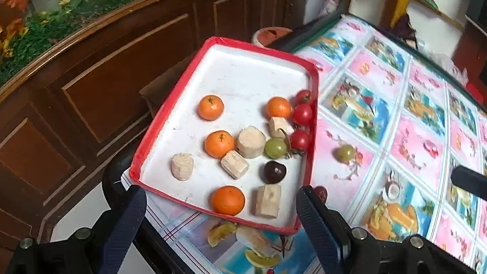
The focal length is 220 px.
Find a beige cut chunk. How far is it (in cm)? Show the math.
Position in the image: (250, 139)
Edge pixels: (251, 126), (251, 158)
Apparent span = 158 - 126 = 32 px
Real span ~ 3.9 cm
Distance from the camera = focal length * real span / apparent span = 220 * 3.9 / 32 = 26.8 cm
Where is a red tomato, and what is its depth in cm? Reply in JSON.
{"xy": [300, 138], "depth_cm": 26.7}
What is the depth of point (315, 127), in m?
0.278
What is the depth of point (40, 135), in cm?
67.0
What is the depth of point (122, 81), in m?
0.892
